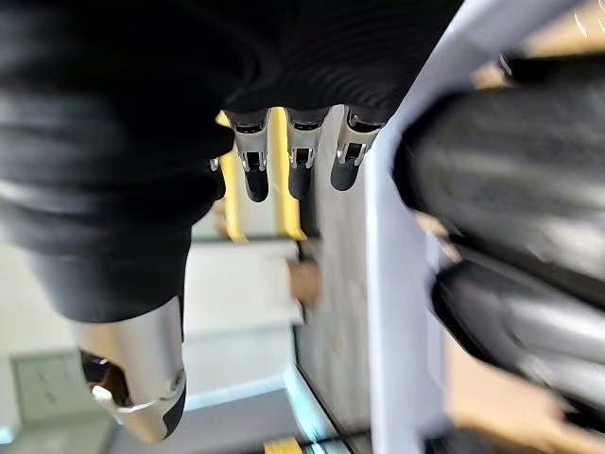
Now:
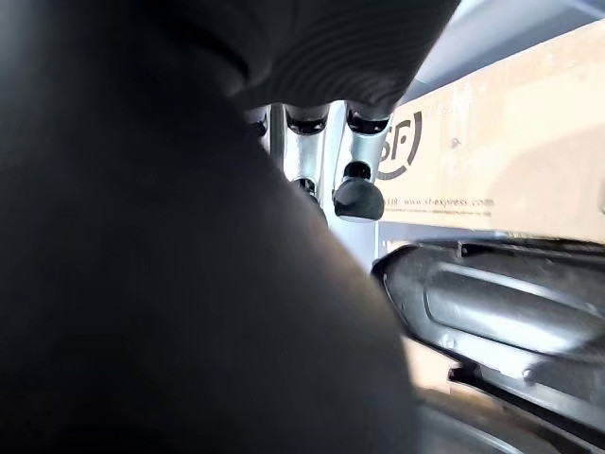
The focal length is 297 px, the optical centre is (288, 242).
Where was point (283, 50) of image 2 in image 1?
on the gripper
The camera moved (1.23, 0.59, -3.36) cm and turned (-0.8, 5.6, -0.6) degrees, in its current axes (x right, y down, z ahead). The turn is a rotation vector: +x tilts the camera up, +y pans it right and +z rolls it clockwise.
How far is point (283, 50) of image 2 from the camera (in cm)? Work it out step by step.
In image 1: it moves with the camera, so can't triangulate
Estimated depth ≈ 6.0 cm
